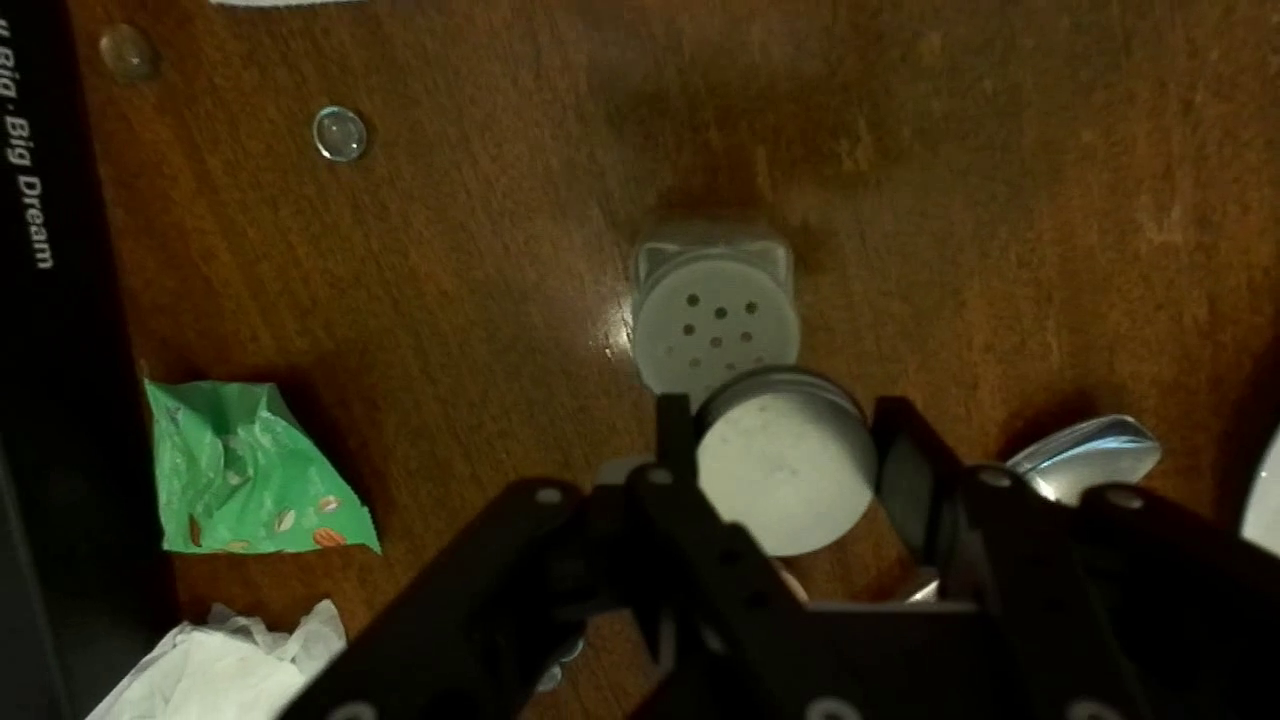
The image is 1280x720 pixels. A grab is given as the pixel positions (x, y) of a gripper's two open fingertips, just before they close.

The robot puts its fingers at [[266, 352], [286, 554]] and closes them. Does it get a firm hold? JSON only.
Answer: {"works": true}

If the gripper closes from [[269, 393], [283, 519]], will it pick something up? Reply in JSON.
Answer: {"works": false, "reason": "too_narrow"}

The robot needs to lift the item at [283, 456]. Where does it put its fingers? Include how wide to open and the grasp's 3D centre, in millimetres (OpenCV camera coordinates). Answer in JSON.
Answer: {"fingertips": [[244, 364], [293, 557]], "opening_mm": 85, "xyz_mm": [-151, 41, 296]}

